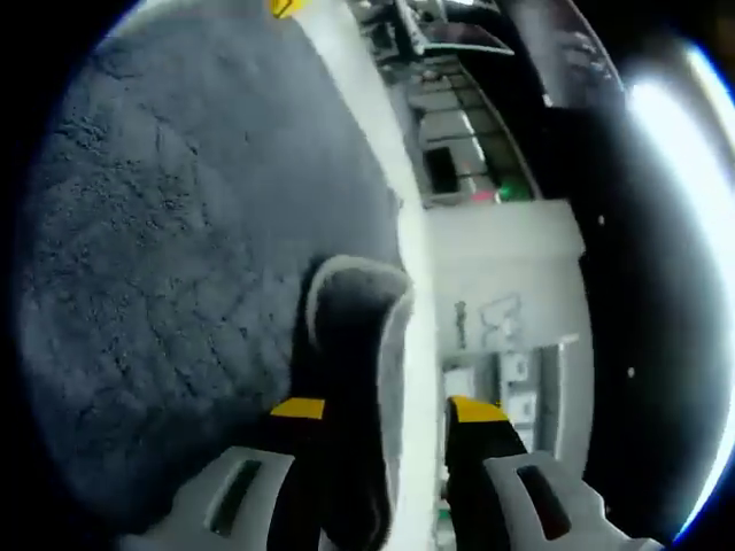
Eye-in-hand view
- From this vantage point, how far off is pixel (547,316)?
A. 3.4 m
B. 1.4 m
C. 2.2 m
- C
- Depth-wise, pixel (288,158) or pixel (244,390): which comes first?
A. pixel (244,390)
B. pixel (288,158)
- A
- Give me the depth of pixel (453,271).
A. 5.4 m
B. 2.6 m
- B
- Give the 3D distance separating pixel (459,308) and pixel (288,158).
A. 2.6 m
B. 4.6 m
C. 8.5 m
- A
